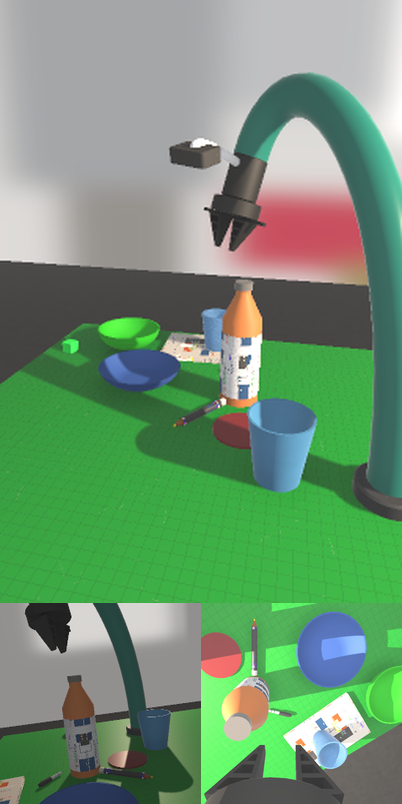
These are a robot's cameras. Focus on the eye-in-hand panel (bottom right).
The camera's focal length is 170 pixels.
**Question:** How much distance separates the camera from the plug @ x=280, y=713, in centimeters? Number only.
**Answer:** 40.9

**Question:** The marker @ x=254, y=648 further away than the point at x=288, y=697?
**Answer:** no

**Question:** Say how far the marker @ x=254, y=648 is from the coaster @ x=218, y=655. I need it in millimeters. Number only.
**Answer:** 79

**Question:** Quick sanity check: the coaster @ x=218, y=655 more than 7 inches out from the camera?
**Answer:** yes

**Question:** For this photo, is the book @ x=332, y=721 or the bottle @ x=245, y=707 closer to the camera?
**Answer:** bottle

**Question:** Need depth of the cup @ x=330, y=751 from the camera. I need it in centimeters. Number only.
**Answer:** 42.3

